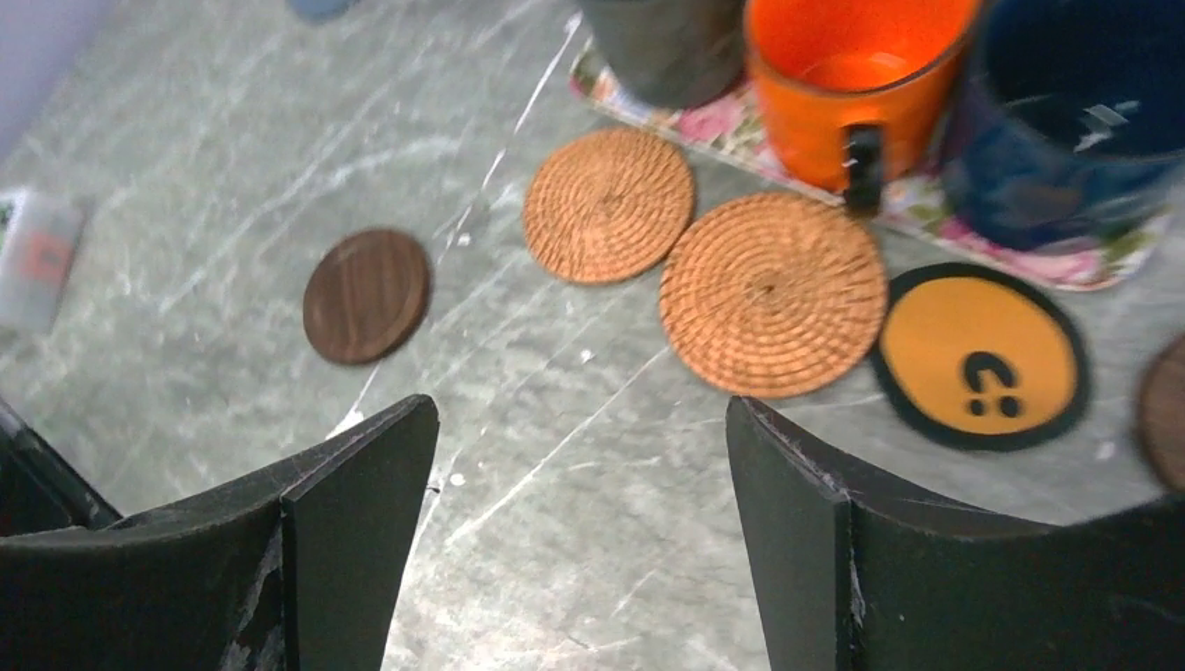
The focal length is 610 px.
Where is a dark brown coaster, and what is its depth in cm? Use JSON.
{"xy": [372, 276], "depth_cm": 37.6}
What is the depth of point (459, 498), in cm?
31.9
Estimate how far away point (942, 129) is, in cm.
27.3
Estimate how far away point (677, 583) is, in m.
0.27
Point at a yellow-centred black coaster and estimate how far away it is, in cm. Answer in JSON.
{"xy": [981, 366], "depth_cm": 26.1}
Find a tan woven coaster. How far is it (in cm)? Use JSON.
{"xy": [772, 292], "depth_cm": 29.6}
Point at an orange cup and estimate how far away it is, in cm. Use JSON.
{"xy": [853, 59], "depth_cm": 30.9}
